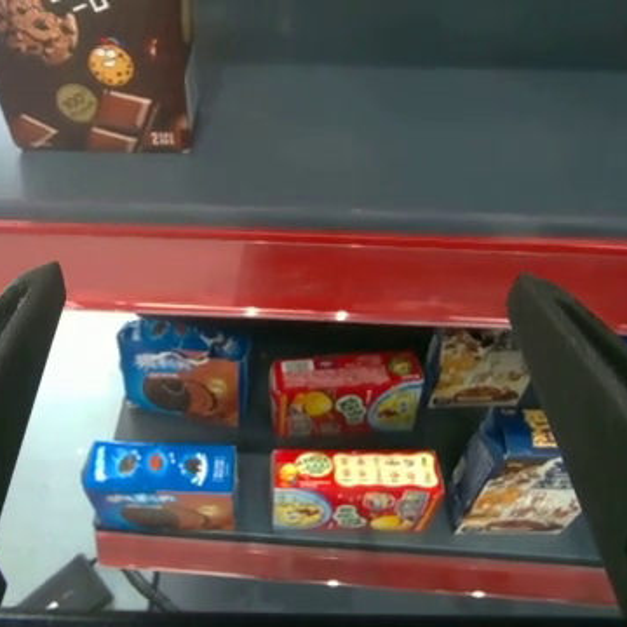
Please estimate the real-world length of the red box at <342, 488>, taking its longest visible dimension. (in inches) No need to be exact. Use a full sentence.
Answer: The maximum extent of the red box at <342, 488> is roughly 6 in.
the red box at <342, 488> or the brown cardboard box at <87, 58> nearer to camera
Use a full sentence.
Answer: Of the red box at <342, 488> and the brown cardboard box at <87, 58>, the camera is closer to the brown cardboard box.
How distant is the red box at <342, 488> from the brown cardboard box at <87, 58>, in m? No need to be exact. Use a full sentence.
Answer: The real-world distance between the brown cardboard box at <87, 58> and the red box at <342, 488> is approximately 0.39 m.
